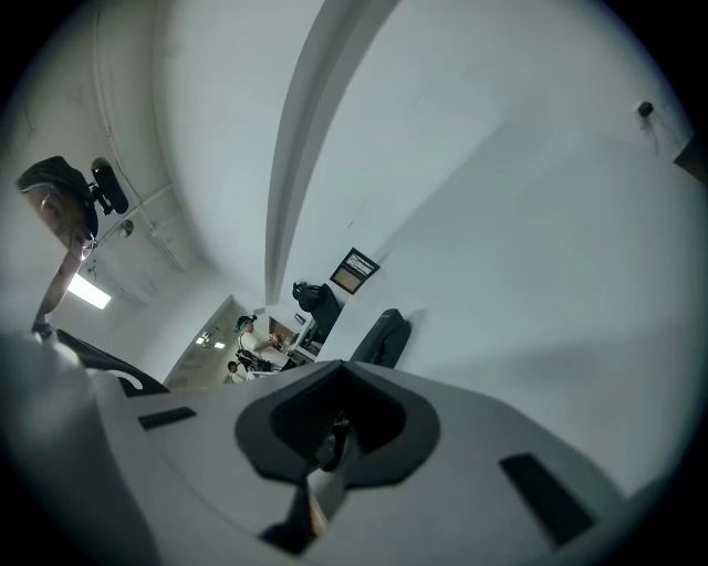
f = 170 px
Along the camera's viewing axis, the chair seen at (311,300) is 1058 millimetres out.
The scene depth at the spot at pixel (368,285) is 698 millimetres.
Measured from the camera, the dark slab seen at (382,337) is 267 millimetres away.
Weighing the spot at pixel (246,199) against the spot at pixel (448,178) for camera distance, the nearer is the spot at pixel (448,178).
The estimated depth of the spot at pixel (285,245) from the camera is 1339 millimetres.
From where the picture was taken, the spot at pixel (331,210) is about 913 millimetres away.
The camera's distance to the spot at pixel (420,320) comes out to 271 millimetres.
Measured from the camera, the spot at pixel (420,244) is 456 millimetres away.
